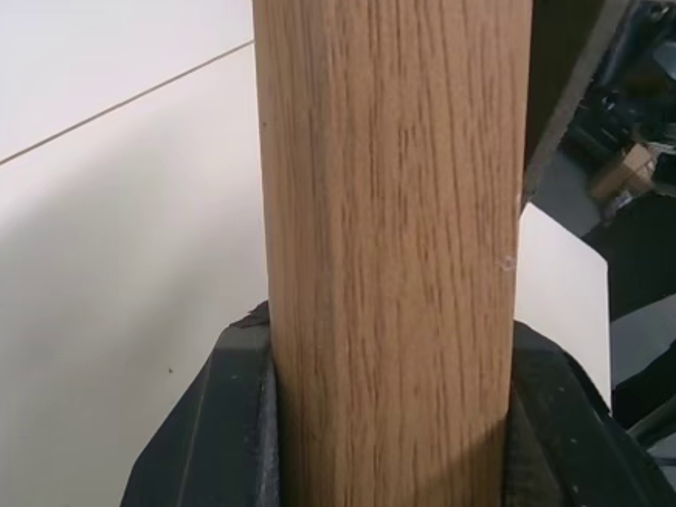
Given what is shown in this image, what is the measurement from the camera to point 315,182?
68 mm

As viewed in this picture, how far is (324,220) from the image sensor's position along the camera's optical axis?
0.07 metres

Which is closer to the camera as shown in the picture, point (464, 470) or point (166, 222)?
point (464, 470)

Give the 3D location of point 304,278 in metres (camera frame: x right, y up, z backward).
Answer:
(-0.004, -0.003, -0.070)

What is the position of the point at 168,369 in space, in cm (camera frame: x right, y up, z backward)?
(-7.5, -5.2, -26.4)

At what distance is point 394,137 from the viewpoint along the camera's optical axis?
0.221ft

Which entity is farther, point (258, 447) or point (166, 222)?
point (166, 222)

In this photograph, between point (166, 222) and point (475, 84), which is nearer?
point (475, 84)

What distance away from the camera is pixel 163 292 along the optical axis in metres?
0.29

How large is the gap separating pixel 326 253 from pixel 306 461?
0.03m

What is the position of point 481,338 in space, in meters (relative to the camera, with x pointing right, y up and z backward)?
(0.016, -0.010, -0.070)

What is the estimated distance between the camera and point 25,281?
25.6 centimetres

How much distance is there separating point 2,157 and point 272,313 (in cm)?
27.5

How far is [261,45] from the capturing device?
0.08 m

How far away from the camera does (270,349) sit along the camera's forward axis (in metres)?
0.08

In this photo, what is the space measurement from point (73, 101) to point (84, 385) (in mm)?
190

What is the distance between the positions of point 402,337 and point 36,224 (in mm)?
259

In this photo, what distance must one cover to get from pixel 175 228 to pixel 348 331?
0.28 metres

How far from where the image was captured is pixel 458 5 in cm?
6.8

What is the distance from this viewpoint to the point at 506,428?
72 mm

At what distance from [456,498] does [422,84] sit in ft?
0.16
